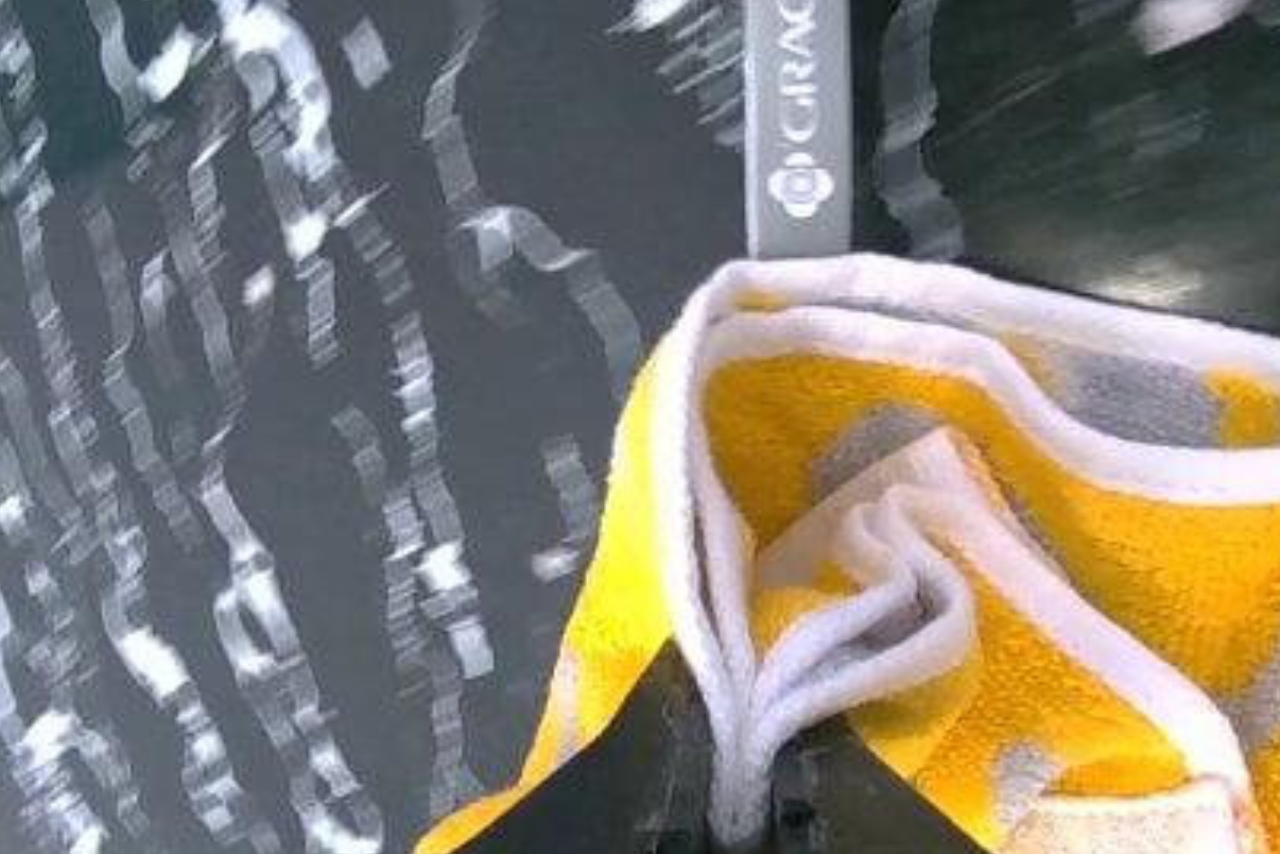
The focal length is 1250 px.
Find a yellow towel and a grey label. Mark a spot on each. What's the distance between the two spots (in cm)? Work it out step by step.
Yellow towel: at (1201, 607), depth: about 13.9 cm
Grey label: at (800, 30), depth: about 16.0 cm
Difference in the image plane: about 8.6 cm
Depth difference = 16.0 - 13.9 = 2.1 cm
Distance = sqrt(difference in the image plane^2 + depth difference^2) = sqrt(8.6^2 + 2.1^2) = 8.9 cm
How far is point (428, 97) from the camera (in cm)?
21.2
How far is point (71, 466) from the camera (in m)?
0.32
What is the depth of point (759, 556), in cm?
14.5
